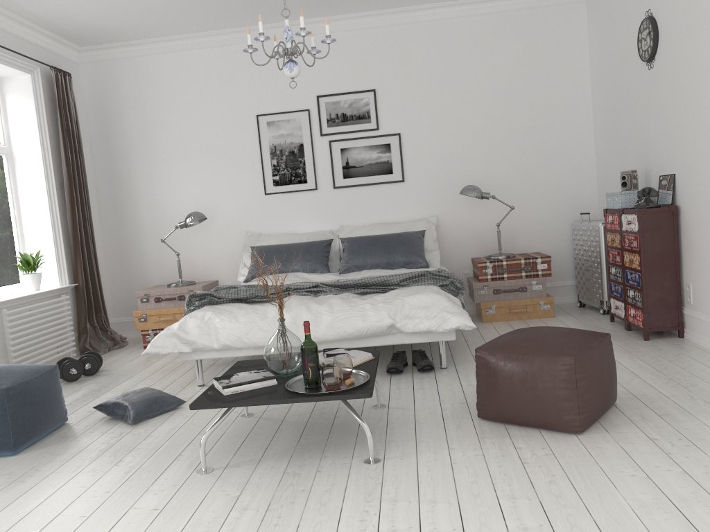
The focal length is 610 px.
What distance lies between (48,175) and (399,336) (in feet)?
12.3

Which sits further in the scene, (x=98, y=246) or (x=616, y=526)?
(x=98, y=246)

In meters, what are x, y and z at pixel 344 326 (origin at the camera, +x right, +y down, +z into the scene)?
(-0.06, 0.39, 3.95)

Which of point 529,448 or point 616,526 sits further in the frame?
point 529,448

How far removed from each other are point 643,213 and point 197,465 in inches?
131

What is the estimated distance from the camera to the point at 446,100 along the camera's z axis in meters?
6.08

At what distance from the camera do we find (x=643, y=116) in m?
4.76

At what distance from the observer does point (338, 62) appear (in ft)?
20.1

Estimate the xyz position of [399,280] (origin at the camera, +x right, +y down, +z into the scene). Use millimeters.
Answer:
(318, 106, 4366)

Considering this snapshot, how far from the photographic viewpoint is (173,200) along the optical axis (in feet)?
21.0

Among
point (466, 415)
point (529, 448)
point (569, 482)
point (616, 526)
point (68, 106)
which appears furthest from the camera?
point (68, 106)

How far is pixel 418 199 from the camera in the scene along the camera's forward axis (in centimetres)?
619

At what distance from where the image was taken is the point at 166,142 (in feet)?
20.8

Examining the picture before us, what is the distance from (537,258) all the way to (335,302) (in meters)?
2.22

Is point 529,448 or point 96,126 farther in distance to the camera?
point 96,126

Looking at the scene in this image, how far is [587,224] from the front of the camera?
5.51 metres

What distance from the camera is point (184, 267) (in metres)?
6.45

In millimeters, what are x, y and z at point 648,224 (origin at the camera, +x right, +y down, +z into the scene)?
(2045, -287, 4282)

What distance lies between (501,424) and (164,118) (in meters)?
4.85

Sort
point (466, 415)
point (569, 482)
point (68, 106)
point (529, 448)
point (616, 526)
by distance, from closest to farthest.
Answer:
point (616, 526) → point (569, 482) → point (529, 448) → point (466, 415) → point (68, 106)

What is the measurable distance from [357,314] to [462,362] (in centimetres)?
84

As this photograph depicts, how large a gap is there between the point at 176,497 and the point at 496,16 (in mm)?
5260

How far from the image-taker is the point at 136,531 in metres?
2.26
